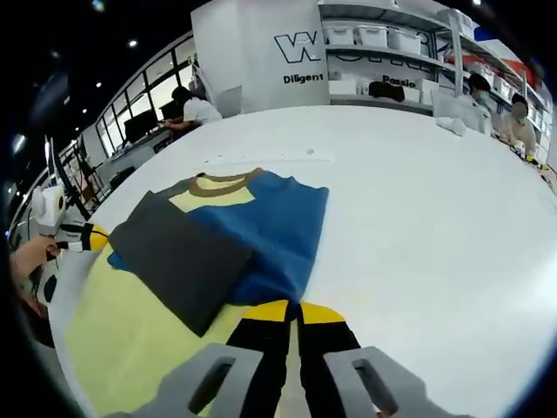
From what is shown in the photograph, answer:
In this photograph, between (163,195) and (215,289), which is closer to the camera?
(215,289)

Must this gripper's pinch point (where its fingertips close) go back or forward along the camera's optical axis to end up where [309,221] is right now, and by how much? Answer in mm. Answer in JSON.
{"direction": "forward", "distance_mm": 50}

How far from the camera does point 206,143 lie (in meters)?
0.51

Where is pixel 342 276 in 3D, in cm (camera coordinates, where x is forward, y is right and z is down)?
(13.5, 4.2, 4.6)

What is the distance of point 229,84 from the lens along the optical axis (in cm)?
176.5

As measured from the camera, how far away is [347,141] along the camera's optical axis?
1.114 ft

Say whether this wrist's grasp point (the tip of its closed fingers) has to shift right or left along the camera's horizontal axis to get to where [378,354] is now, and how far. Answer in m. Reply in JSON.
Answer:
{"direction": "right", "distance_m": 0.022}

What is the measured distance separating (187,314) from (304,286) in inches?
3.88

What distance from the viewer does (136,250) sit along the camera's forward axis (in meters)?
0.17

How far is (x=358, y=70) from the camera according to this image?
160.2 cm

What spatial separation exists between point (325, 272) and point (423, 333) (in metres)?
0.10

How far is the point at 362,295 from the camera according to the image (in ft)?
0.39

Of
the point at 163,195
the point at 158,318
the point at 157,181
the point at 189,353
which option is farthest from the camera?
the point at 157,181

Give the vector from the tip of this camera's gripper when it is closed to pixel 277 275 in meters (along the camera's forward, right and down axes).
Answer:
(0.004, -0.020, -0.013)

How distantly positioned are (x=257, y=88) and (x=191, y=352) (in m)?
2.69

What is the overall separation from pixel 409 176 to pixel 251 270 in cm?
24.6

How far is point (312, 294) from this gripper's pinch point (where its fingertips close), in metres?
0.007

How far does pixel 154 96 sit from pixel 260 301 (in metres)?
4.61

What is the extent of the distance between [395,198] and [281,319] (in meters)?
0.19

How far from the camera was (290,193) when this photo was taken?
215 mm

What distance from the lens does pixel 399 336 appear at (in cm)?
9.0

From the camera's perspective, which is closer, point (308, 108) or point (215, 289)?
point (215, 289)

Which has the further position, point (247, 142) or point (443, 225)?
point (247, 142)

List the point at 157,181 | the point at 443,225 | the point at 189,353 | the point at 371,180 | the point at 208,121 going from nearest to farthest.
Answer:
the point at 189,353
the point at 443,225
the point at 371,180
the point at 157,181
the point at 208,121

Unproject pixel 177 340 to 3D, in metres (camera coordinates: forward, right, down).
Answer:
(0.103, -0.090, 0.098)

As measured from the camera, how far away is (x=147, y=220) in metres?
0.21

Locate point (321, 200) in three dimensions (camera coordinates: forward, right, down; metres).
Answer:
(0.198, 0.036, -0.020)
